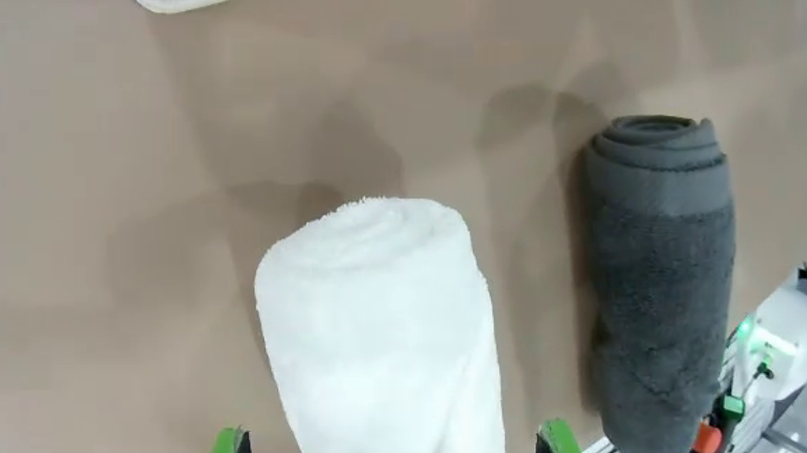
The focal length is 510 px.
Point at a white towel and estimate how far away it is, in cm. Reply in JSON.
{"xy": [376, 350], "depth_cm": 16.6}
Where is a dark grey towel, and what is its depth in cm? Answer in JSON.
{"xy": [659, 302], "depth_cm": 22.6}
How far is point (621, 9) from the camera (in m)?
0.239
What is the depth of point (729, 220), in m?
0.210
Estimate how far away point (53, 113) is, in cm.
15.6
